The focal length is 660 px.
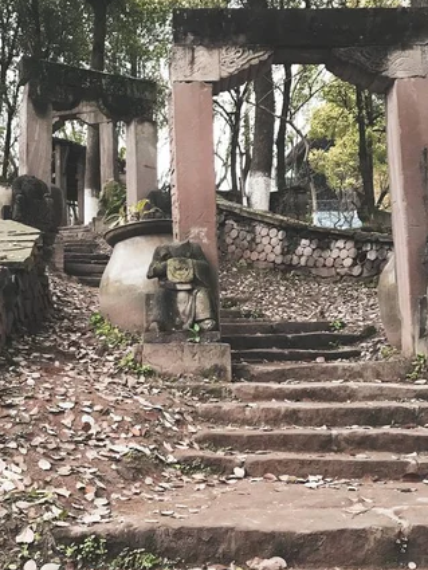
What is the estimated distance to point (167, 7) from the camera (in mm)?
23647

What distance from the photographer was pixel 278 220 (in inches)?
468

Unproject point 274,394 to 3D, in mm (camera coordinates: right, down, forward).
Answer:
(485, 884, 5255)

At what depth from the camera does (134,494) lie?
3.65 metres

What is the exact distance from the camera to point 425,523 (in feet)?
10.3

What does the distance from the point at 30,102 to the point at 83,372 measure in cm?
834

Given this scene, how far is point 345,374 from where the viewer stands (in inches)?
226

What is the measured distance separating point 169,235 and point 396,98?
2.56 metres

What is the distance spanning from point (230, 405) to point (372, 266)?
7031 mm

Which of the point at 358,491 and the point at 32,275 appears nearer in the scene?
the point at 358,491

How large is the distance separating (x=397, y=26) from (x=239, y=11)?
1.53 meters

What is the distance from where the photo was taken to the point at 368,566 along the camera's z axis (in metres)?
3.08

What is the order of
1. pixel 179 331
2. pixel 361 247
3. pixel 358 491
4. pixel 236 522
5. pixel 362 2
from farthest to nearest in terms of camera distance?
pixel 362 2 → pixel 361 247 → pixel 179 331 → pixel 358 491 → pixel 236 522

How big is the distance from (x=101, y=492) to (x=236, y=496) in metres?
0.77

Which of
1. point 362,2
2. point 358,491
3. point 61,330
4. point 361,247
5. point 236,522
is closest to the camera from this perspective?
point 236,522

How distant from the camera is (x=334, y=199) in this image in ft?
84.9

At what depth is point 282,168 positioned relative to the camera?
21.6 metres

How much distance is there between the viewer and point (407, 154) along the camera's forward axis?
6.40 meters

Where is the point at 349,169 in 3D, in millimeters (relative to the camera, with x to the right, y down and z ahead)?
(5749, -4881, 28470)

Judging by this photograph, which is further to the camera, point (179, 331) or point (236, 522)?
point (179, 331)

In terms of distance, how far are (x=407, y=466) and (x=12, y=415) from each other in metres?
2.52

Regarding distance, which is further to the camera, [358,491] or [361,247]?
[361,247]

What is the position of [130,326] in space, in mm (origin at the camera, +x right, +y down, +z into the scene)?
(-835, 418, 6563)
